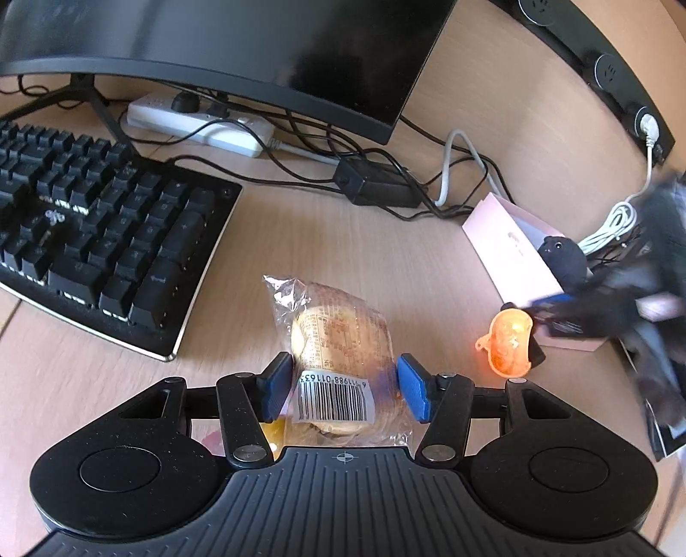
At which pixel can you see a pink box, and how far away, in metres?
(514,253), 0.316 metres

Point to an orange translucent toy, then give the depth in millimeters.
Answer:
(509, 342), 226 millimeters

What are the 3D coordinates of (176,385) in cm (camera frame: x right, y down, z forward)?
(-5.0, 2.9, 8.3)

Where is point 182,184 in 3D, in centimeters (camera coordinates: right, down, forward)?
(-9.9, -6.3, 17.0)

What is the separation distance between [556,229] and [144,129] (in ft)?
2.08

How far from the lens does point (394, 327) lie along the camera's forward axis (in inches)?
9.07

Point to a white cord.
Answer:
(618, 223)

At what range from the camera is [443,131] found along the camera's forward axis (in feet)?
1.19

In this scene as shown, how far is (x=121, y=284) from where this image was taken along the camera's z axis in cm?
12.4

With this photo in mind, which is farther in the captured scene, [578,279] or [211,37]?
[578,279]

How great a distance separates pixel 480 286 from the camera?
0.33 meters

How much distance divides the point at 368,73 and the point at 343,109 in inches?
1.41

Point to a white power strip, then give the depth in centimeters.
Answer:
(171, 123), 27.8 centimeters

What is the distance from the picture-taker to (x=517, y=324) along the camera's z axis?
0.23 metres

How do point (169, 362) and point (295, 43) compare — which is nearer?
point (169, 362)

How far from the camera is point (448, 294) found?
28.8 centimetres

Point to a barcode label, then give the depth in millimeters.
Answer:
(335, 398), 115 millimeters

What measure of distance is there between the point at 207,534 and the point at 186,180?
20.1cm

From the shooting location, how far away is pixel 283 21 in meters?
0.17

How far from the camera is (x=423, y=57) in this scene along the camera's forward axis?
196mm

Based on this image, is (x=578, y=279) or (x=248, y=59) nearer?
(x=248, y=59)

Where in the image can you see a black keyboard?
(107, 239)

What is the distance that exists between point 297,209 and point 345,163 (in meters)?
0.09
